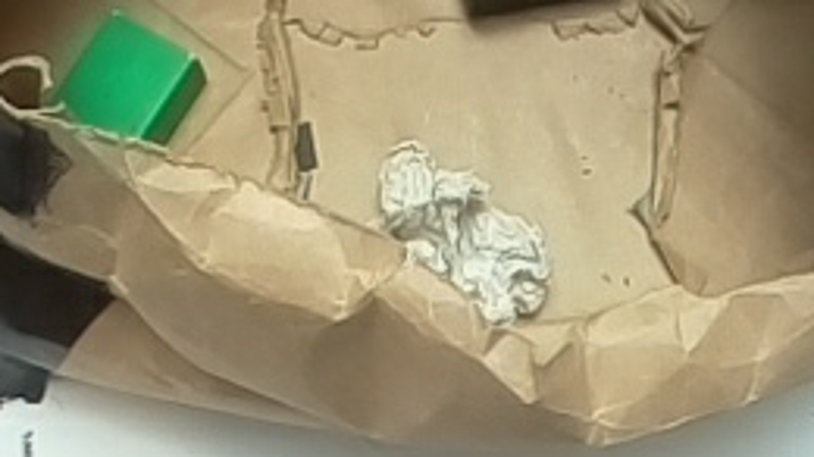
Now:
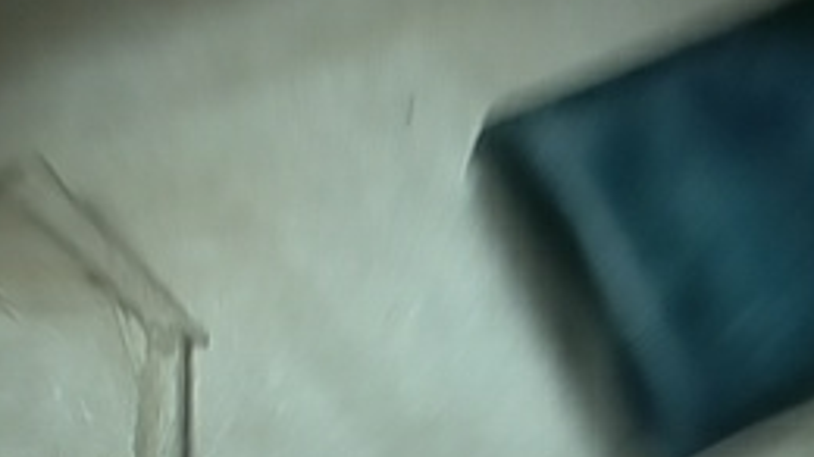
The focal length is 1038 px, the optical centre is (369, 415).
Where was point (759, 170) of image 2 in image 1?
out of view
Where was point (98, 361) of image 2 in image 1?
out of view
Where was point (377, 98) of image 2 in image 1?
out of view
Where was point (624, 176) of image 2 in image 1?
out of view
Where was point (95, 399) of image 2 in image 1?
out of view
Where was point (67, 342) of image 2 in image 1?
out of view
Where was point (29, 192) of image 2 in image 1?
out of view
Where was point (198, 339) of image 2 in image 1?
out of view
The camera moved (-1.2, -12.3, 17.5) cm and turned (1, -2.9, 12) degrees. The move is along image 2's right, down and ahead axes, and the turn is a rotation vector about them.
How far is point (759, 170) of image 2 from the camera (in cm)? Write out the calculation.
In image 1: out of view, so can't triangulate
Estimated depth: about 10.9 cm
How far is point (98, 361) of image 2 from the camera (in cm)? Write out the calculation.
In image 1: out of view, so can't triangulate
Estimated depth: about 13.1 cm
